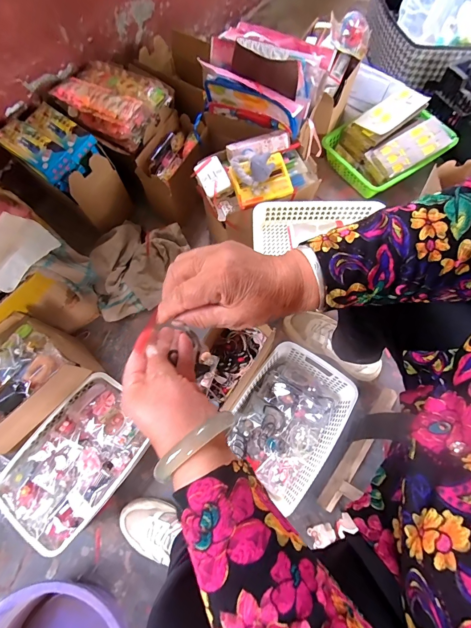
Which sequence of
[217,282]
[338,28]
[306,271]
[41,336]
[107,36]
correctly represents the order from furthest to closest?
1. [107,36]
2. [338,28]
3. [41,336]
4. [306,271]
5. [217,282]

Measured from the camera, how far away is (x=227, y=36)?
69.9 cm

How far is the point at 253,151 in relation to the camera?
68.2cm

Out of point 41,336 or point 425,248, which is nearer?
point 425,248

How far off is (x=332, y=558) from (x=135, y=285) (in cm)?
67.8

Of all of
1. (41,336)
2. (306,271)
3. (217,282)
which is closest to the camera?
(217,282)

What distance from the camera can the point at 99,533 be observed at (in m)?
0.675

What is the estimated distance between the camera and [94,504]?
60.2 cm

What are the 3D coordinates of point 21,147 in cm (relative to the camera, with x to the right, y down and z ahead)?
(-46.9, -36.6, 71.2)

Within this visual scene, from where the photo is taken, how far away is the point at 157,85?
31.86 inches

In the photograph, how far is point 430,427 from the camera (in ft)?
0.839

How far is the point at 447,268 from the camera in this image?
0.286 meters

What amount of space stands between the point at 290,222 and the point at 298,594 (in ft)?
1.997

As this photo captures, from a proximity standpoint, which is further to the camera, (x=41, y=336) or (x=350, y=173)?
(x=350, y=173)

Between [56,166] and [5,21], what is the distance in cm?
32.1

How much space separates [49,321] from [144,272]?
0.801ft

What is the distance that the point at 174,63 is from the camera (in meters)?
0.977

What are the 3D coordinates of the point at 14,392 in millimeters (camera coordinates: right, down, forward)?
(-389, 137, 570)

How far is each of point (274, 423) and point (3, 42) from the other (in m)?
1.016

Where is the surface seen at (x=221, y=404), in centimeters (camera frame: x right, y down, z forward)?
(-2.7, 18.3, 65.5)

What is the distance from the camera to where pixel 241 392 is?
2.223 ft

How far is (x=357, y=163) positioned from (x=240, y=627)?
104.7 cm

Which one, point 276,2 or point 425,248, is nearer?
point 425,248
